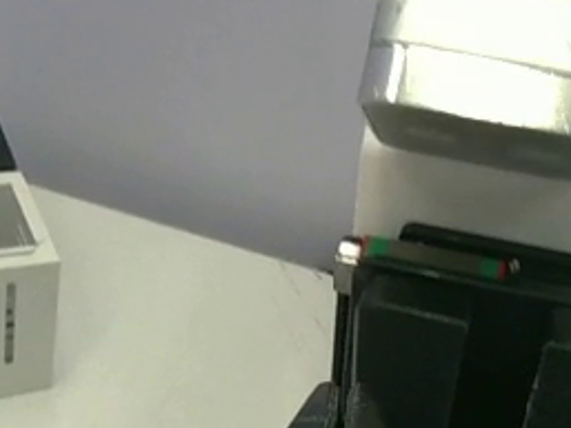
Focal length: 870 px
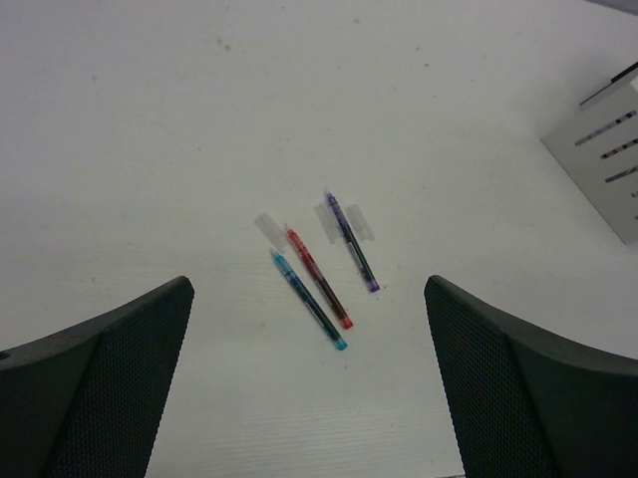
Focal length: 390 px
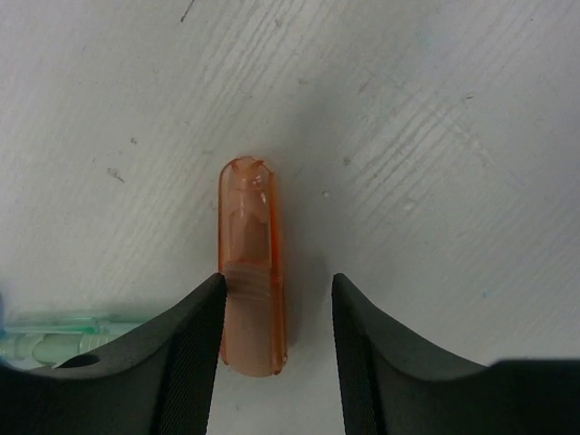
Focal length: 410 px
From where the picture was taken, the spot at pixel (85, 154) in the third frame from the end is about 91.9 centimeters away.
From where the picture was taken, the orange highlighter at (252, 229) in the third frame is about 14.3 centimeters away.
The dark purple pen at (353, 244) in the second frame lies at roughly 41.0 centimeters from the camera.
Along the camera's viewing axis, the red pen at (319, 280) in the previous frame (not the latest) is 39.0 centimeters out.
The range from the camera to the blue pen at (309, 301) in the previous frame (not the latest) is 38.1 centimeters.
